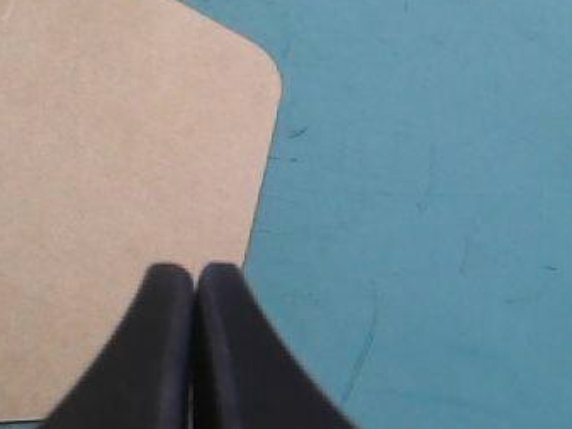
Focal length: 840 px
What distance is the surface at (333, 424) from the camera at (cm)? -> 8.4 centimetres
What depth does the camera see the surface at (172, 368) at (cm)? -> 9.2 centimetres
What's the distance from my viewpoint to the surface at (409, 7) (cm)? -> 31.4 centimetres
